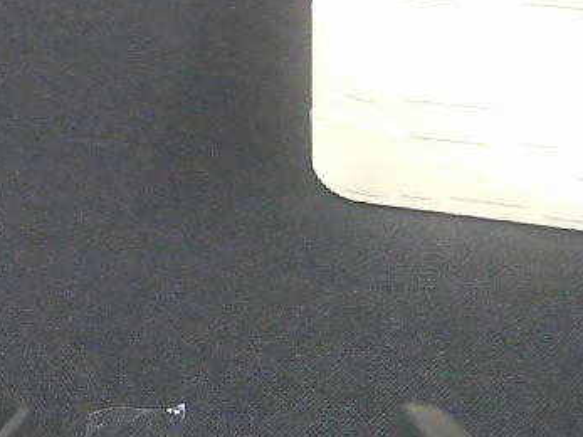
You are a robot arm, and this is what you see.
Say the depth of the spot at pixel (518, 214). [m] Roughly is fine. Answer in a sentence. The depth of the spot at pixel (518, 214) is 0.46 meters.
Now find how far the spot at pixel (7, 422) is from the spot at pixel (518, 214). [m] Roughly is fine. Answer in a sentence. distance from the spot at pixel (518, 214) to the spot at pixel (7, 422) is roughly 0.39 meters
Which is closest to the camera between the spot at pixel (331, 426) and the spot at pixel (158, 5)? Answer in a sentence. Between the spot at pixel (158, 5) and the spot at pixel (331, 426), the nearer to the camera turns out to be the spot at pixel (331, 426).
Tell me how much more distant the spot at pixel (330, 27) is than the spot at pixel (7, 422). [m] Roughly is fine. Answer in a sentence. Along the optical axis, the spot at pixel (330, 27) is offset behind the spot at pixel (7, 422) by 0.29 meters.
How far away does the spot at pixel (81, 291) sit from the point where this was shot in m? Roughly is fine. Answer in a sentence. The spot at pixel (81, 291) is at a depth of 0.42 meters.
